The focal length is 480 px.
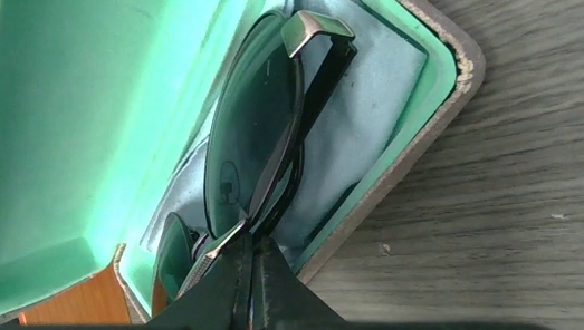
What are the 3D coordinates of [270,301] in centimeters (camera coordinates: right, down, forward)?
(-0.4, 2.6, 9.0)

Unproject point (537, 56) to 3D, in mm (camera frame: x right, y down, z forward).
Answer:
(52, -23, 107)

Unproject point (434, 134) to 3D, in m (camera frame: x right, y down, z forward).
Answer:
(0.033, -0.007, 0.114)

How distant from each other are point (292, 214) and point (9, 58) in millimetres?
80

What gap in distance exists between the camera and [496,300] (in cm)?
12.0

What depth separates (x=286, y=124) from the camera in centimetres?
12.4

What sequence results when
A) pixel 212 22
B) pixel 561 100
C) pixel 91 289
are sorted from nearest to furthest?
pixel 561 100, pixel 212 22, pixel 91 289

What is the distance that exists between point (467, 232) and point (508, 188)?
0.015 m

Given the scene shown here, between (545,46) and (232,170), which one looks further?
(232,170)

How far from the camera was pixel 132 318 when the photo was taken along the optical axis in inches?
9.19

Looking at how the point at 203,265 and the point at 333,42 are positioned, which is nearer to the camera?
the point at 333,42

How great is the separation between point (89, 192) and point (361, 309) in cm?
10.3

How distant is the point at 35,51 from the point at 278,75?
0.057 meters

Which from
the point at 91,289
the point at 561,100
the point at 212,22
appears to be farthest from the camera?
the point at 91,289

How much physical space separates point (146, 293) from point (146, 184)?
48 mm

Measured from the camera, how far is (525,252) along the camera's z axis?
115 millimetres

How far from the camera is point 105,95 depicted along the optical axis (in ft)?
0.458

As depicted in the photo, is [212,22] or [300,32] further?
[212,22]

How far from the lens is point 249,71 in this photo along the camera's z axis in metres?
0.132

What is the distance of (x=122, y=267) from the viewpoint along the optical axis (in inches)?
7.86

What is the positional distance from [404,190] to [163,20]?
82mm

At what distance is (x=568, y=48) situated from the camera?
0.338 ft

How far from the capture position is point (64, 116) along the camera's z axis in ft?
0.428
